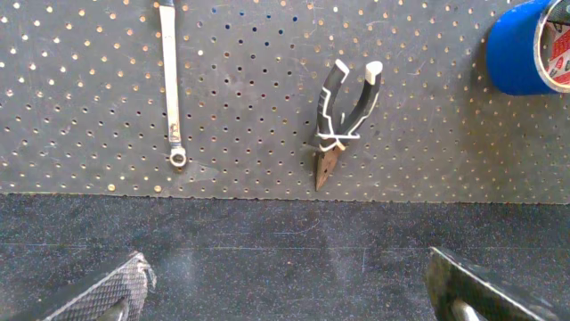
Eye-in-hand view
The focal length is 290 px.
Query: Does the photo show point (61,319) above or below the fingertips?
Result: below
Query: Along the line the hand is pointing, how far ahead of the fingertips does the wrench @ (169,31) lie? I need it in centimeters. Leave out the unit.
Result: 23.8
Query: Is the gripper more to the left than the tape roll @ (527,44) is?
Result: yes
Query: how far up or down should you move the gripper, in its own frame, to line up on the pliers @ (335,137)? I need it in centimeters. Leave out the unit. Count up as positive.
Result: -4.1
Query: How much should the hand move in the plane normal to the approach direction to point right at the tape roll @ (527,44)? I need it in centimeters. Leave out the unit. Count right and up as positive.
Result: [22.1, 5.2]
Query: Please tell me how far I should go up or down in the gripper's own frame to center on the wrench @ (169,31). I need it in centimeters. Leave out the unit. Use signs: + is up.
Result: 6.2
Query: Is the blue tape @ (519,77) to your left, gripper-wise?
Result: no
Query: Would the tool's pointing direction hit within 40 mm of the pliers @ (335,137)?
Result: no
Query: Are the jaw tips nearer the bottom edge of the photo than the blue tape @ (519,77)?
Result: yes
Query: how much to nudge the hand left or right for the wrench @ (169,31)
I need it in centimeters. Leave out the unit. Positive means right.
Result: -12.5
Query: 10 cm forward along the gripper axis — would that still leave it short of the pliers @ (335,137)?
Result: yes
